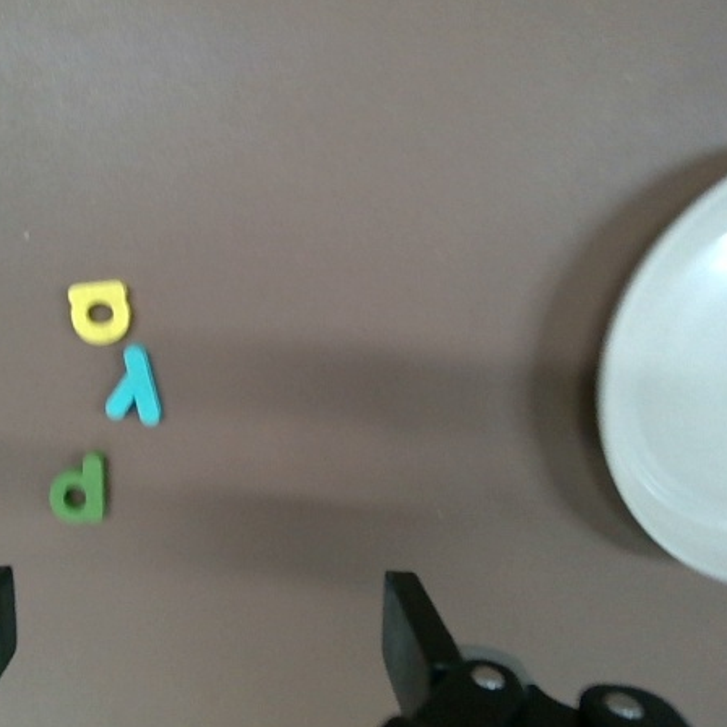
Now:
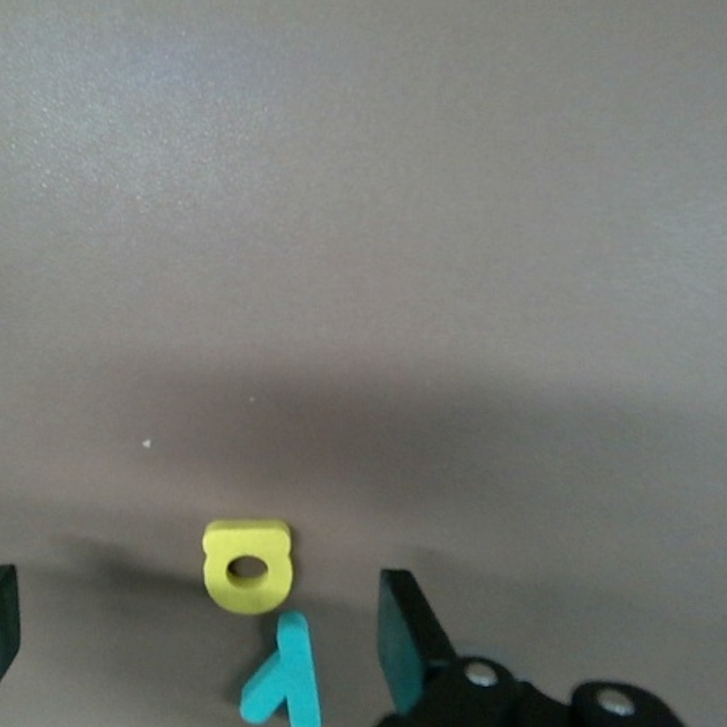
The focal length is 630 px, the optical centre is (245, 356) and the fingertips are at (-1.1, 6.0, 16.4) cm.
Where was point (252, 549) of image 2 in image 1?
[101, 298]
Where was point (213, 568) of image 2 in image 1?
[77, 313]
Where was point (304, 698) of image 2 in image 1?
[147, 398]
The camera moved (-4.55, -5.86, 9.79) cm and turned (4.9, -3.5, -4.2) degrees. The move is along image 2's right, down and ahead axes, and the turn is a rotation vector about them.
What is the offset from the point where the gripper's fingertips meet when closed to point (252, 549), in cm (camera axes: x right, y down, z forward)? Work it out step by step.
In image 1: (101, 298)
Lens distortion: small
Corrected for the turn = (101, 298) rotated by (-4.9, 3.5, 4.2) degrees = (144, 344)
Shift in y = 344 − 549 = -205 px
Pixels from centre = 344 − 356 = -12 px
Depth = (focal length × move down − pixels from centre × move ahead) ÷ shift = (630 × (-5.86) − (-12) × 9.79) ÷ (-205) = (-3691.8 − (-117.48)) ÷ (-205) = -3574.32 ÷ (-205) = 17.4 cm
Right of the camera = (x − centre x) × depth ÷ focal length = (252 − 245) × 17.4 ÷ 630 = 0.2 cm
Down from the camera = (y − centre y) × depth ÷ focal length = (549 − 356) × 17.4 ÷ 630 = 5.3 cm
Offset = (right, down, depth) − fingertips = (0.2, 5.3, 17.4) − (-1.1, 6.0, 16.4) = (1.3, -0.7, 1.0) cm
Would closing now pinch that exact spot? maybe
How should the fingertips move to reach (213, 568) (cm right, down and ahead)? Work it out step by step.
In image 1: (77, 313)
Lens distortion: small
Corrected for the turn = (77, 313) rotated by (-4.9, 3.5, 4.2) degrees = (120, 357)
Shift in y = 357 − 568 = -211 px
Pixels from centre = 357 − 356 = 1 px
Depth = (focal length × move down − pixels from centre × move ahead) ÷ shift = (630 × (-5.86) − 1 × 9.79) ÷ (-211) = (-3691.8 − 9.79) ÷ (-211) = -3701.59 ÷ (-211) = 17.5 cm
Right of the camera = (x − centre x) × depth ÷ focal length = (213 − 245) × 17.5 ÷ 630 = -0.9 cm
Down from the camera = (y − centre y) × depth ÷ focal length = (568 − 356) × 17.5 ÷ 630 = 5.9 cm
Offset = (right, down, depth) − fingertips = (-0.9, 5.9, 17.5) − (-1.1, 6.0, 16.4) = (0.2, -0.1, 1.1) cm
Would closing now pinch that exact spot? maybe
